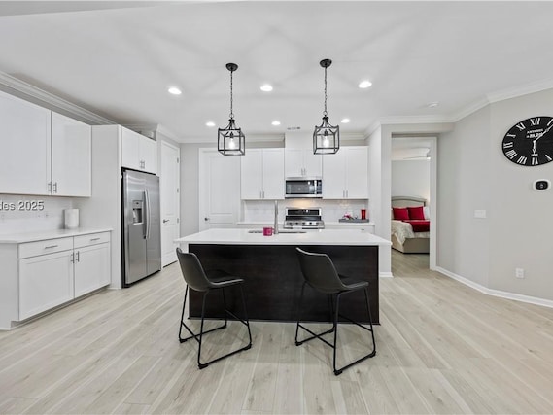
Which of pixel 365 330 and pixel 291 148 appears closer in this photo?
pixel 365 330

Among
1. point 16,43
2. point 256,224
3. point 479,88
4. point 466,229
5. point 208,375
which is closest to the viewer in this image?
point 208,375

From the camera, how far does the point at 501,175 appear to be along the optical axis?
3387 mm

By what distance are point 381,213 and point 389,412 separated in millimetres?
3251

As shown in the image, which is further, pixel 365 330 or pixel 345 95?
pixel 345 95

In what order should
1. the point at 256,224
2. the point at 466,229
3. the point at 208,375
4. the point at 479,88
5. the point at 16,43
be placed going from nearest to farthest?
1. the point at 208,375
2. the point at 16,43
3. the point at 479,88
4. the point at 466,229
5. the point at 256,224

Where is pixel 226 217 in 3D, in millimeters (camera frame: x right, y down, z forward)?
(-1046, 203, 5514)

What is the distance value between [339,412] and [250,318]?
4.50 ft

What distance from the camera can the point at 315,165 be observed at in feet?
16.7

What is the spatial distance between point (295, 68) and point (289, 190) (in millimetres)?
2632

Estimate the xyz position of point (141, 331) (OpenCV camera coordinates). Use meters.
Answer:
(-1.28, 1.18, 2.49)

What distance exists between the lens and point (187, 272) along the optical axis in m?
2.06

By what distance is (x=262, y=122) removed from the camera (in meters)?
4.65

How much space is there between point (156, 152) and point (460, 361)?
5071 mm

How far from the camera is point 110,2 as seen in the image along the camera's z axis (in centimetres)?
156

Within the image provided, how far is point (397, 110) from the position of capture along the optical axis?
399 centimetres

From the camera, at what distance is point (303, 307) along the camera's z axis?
267 centimetres

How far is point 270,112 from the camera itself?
4.10 metres

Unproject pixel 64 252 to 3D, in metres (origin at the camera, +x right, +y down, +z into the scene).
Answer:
(-2.42, 0.51, 3.00)

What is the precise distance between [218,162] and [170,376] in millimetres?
4314

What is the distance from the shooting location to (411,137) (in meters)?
4.59

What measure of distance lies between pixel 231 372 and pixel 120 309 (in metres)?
1.86
